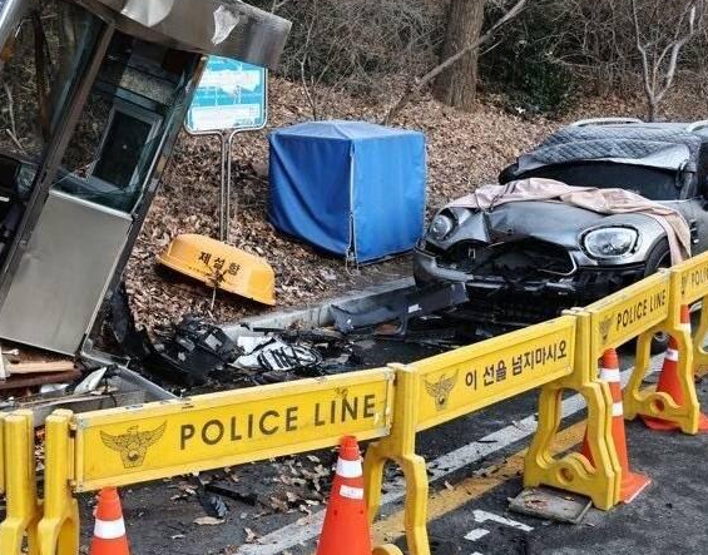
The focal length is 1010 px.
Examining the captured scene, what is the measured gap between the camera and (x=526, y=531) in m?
5.05

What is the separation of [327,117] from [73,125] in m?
8.88

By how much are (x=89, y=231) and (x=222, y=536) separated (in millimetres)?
2484

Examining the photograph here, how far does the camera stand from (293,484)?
18.2 ft

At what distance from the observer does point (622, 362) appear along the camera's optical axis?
26.6 feet

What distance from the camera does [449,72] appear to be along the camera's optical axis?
17705 millimetres

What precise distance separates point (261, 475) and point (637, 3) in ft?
51.4

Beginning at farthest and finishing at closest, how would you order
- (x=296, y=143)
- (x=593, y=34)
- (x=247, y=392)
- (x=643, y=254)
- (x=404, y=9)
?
(x=593, y=34) > (x=404, y=9) > (x=296, y=143) > (x=643, y=254) > (x=247, y=392)

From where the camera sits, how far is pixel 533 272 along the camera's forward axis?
25.6 ft

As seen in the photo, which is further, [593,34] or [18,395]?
[593,34]

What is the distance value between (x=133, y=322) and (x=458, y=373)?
3.37 m

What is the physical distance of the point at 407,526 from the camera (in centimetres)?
426

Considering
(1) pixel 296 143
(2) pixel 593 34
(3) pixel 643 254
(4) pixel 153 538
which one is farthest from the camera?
(2) pixel 593 34

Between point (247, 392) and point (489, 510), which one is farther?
point (489, 510)

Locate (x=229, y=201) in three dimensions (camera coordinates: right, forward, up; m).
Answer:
(-1.35, 10.96, 0.83)

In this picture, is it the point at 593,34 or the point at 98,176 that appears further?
the point at 593,34

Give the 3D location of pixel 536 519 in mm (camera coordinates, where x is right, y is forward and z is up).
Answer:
(942, 5192, -1246)

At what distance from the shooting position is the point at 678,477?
5.80 m

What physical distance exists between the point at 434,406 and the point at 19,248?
10.3ft

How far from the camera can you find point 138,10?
17.2ft

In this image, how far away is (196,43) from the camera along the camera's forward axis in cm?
563

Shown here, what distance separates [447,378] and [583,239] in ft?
11.8

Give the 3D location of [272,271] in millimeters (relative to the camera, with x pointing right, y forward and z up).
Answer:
(-746, 9244, 56)
